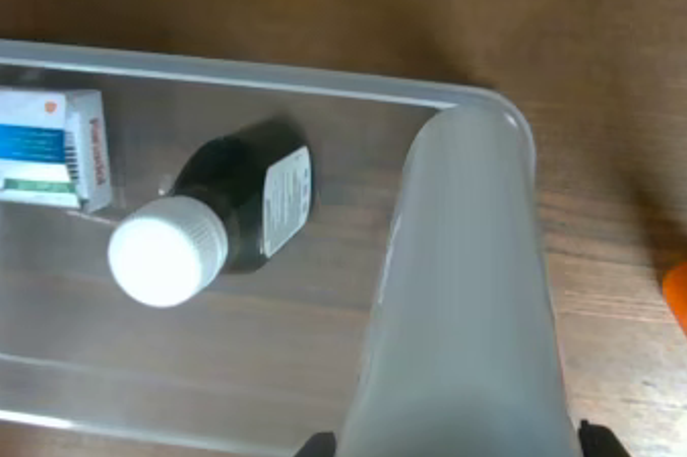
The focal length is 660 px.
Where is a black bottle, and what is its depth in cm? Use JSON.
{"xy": [212, 230], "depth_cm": 20.1}
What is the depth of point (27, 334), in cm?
34.5
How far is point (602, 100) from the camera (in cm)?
28.2
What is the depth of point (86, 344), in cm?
34.4
